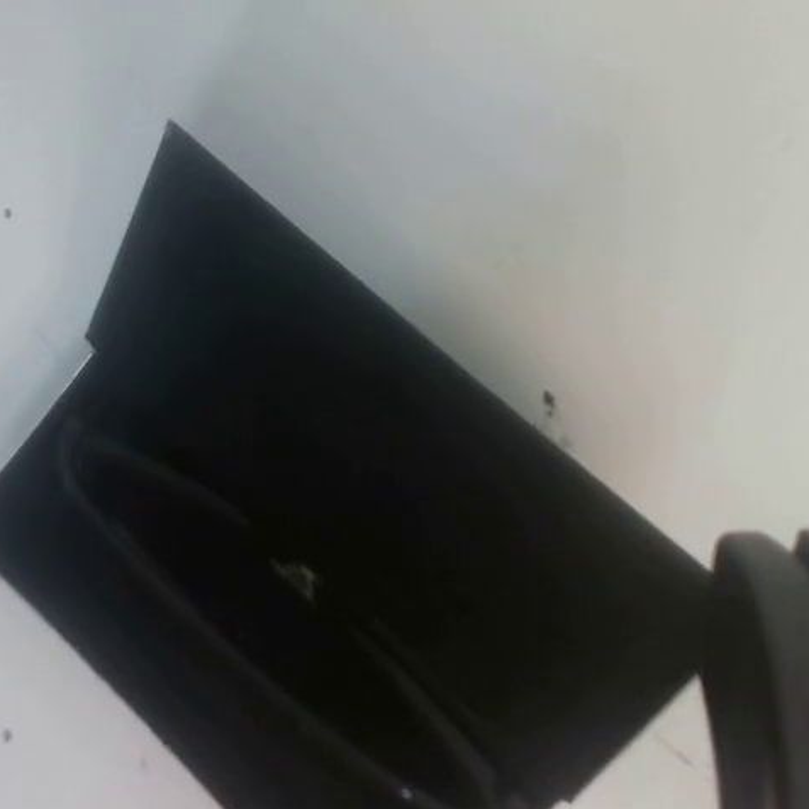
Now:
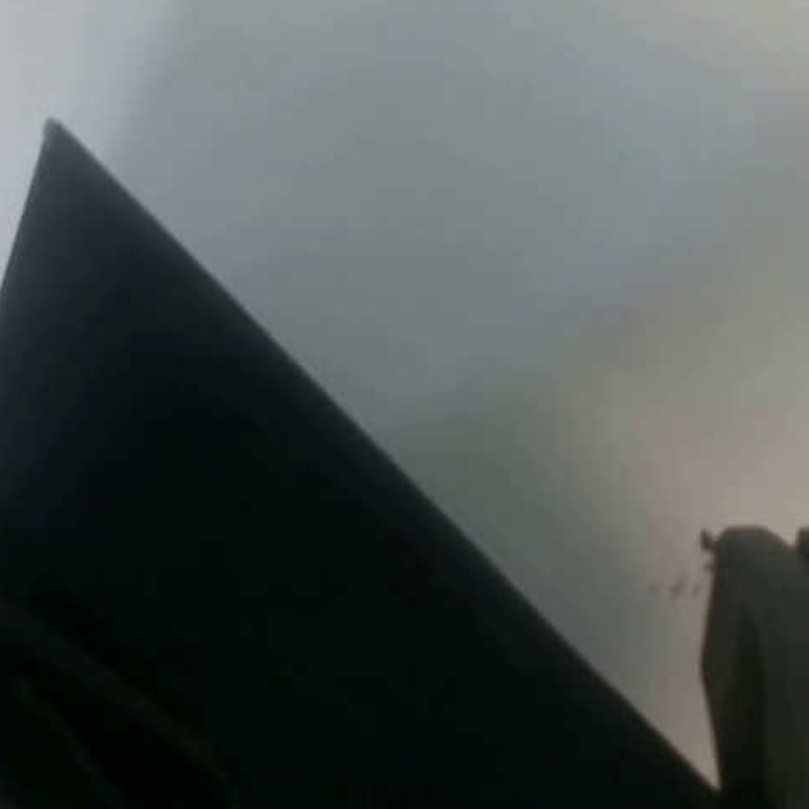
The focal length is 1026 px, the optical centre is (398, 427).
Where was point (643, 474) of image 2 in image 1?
[528, 362]
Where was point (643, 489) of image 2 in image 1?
[528, 371]
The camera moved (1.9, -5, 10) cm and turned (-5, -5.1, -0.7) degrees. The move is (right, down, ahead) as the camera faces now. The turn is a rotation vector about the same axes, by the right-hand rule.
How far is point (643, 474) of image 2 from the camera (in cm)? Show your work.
Match in image 1: (528, 362)
Lens distortion: small
With the camera's turn undone = (528, 362) rotated by (5, 5.1, 0.7) degrees = (625, 272)
Parallax in y = 272 − 474 = -202 px
Pixels from centre = 272 − 427 = -155 px
Depth = (focal length × move down − pixels from centre × move ahead) ÷ parallax = (1026 × (-5) − (-155) × 10) ÷ (-202) = (-5130 − (-1550)) ÷ (-202) = -3580 ÷ (-202) = 17.7 cm
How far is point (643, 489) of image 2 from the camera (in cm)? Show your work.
Match in image 1: (528, 371)
Lens distortion: small
With the camera's turn undone = (528, 371) rotated by (5, 5.1, 0.7) degrees = (625, 281)
Parallax in y = 281 − 489 = -208 px
Pixels from centre = 281 − 427 = -146 px
Depth = (focal length × move down − pixels from centre × move ahead) ÷ parallax = (1026 × (-5) − (-146) × 10) ÷ (-208) = (-5130 − (-1460)) ÷ (-208) = -3670 ÷ (-208) = 17.6 cm
